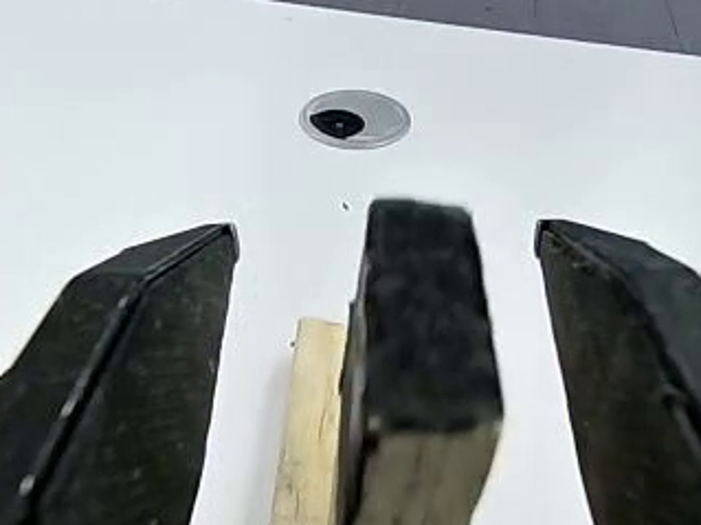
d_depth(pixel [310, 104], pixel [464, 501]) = 283mm
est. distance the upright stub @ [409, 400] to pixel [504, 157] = 271mm
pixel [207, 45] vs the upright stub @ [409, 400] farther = Pixel [207, 45]
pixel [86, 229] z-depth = 279mm
